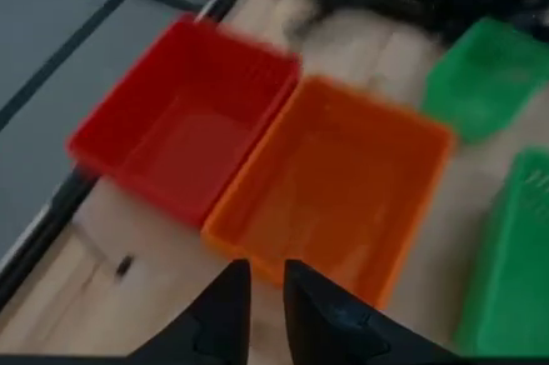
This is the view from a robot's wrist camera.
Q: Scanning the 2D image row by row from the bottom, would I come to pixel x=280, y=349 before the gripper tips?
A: Yes
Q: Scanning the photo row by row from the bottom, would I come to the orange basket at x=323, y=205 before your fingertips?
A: No
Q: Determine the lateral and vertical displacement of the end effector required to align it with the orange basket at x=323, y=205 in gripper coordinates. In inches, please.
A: right: 2.3 and down: 1.9
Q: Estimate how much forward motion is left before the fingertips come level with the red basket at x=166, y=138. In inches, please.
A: 10.0
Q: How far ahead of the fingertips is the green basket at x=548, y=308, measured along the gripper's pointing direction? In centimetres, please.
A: 14.9
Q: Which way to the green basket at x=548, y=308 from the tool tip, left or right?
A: right
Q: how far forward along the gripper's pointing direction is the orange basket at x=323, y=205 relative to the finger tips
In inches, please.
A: 7.9
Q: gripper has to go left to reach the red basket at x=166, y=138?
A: Yes
